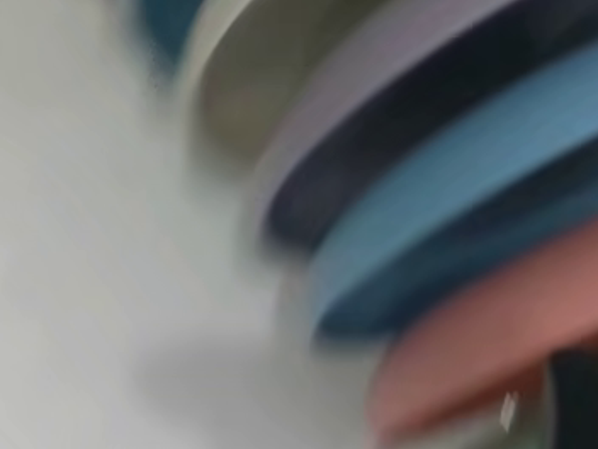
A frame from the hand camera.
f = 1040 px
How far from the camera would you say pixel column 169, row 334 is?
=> 414 millimeters
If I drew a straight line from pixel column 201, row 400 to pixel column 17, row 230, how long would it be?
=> 100 millimeters
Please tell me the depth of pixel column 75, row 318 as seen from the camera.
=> 417 millimeters
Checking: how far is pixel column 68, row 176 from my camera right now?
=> 430 millimeters
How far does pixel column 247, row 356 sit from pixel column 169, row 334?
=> 32 millimeters
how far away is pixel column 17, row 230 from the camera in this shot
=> 426 millimeters
